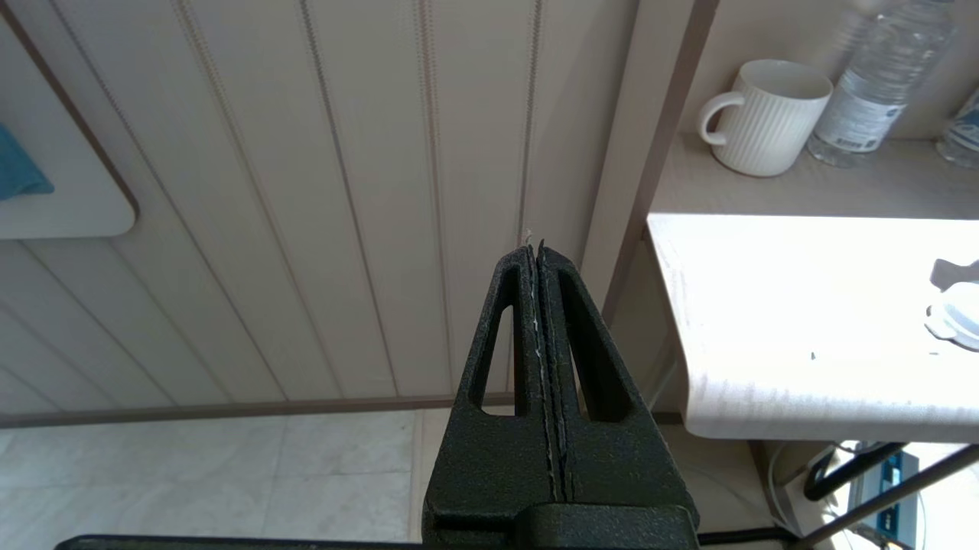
- What's the range from the camera to the ribbed white mug @ <776, 100>? A rough figure will do.
- 50 cm
- I need the width of the ribbed white mug @ <776, 100>. A rough figure will do.
- 10 cm
- How long would a straight line from the ribbed white mug @ <776, 100> to the metal leg @ <946, 467> be? A rough figure will do.
- 61 cm
